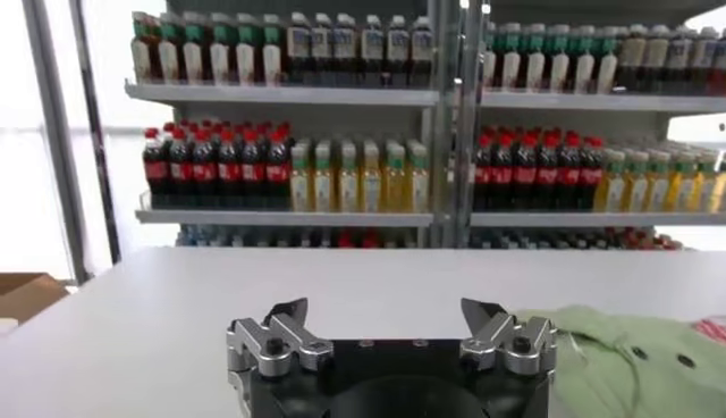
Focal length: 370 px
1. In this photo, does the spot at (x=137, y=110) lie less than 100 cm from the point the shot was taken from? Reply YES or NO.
NO
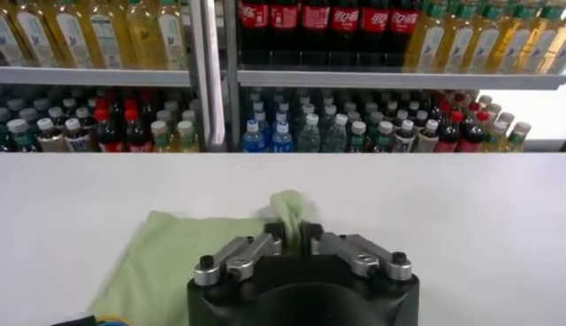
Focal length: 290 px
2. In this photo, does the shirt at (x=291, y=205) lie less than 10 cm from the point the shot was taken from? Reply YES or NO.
NO
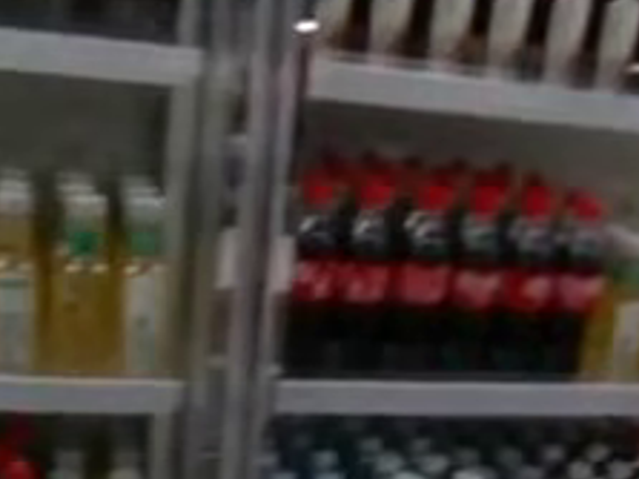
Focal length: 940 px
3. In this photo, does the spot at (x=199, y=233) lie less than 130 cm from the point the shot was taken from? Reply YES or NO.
YES
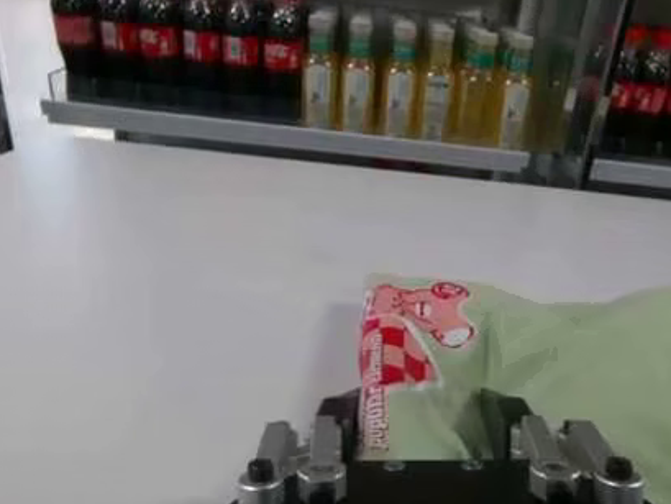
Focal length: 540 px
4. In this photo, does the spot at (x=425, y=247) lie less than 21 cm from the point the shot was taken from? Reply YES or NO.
NO
